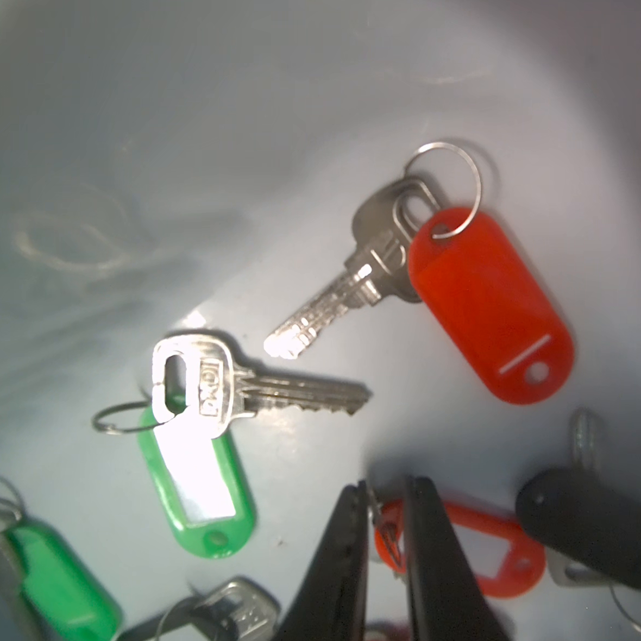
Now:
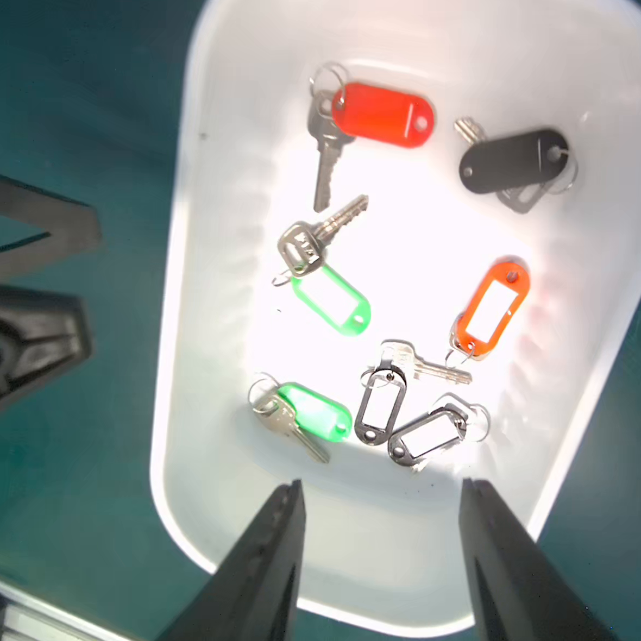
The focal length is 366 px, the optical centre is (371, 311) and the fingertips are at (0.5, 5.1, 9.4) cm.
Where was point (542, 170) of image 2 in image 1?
[634, 569]
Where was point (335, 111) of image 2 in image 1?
[423, 239]
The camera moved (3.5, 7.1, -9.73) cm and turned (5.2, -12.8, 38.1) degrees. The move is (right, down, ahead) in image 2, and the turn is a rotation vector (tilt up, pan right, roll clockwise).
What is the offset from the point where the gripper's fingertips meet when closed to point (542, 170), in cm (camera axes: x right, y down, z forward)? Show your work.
In image 1: (634, 569)
Lens distortion: small
Without the rotation = (634, 569) rotated by (-5.2, 12.8, -38.1) degrees = (971, 370)
Parallax in x = 971 - 542 = 429 px
Pixels from centre = 971 - 371 = 600 px
Depth = (focal length * move right - pixels from centre * move ahead) / parallax = (366 * 3.5 - 600 * (-9.73)) / 429 = (1281 - (-5838)) / 429 = 7119 / 429 = 16.6 cm
Right of the camera ~ 7.8 cm
Down from the camera ~ -6.0 cm
From the fingertips = (right, down, depth) - fingertips = (7.8, -6.0, 16.6) - (0.5, 5.1, 9.4) = (7.3, -11.1, 7.2) cm
Would the fingertips close on that exact spot? no
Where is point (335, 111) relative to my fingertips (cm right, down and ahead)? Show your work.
In image 1: (423, 239)
Lens distortion: small
Without the rotation = (423, 239) rotated by (-5.2, 12.8, -38.1) degrees = (455, 225)
Parallax in x = 455 - 335 = 120 px
Pixels from centre = 455 - 371 = 84 px
Depth = (focal length * move right - pixels from centre * move ahead) / parallax = (366 * 3.5 - 84 * (-9.73)) / 120 = (1281 - (-817.32)) / 120 = 2098.32 / 120 = 17.5 cm
Right of the camera ~ -1.7 cm
Down from the camera ~ -8.9 cm
From the fingertips = (right, down, depth) - fingertips = (-1.7, -8.9, 17.5) - (0.5, 5.1, 9.4) = (-2.2, -14.0, 8.1) cm
Would the fingertips close on that exact spot? no
